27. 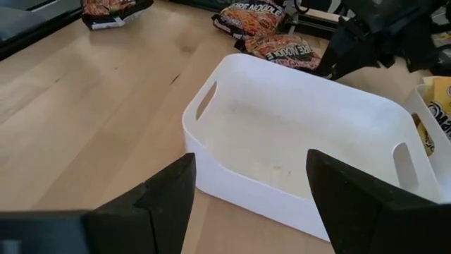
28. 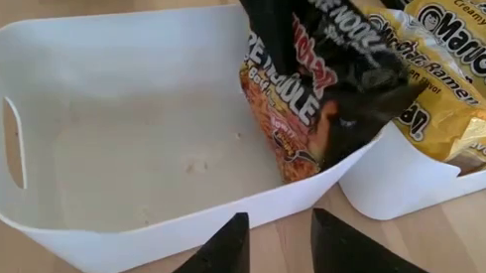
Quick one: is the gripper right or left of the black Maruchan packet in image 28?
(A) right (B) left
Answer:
B
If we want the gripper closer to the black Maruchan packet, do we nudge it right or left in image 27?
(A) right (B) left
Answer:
B
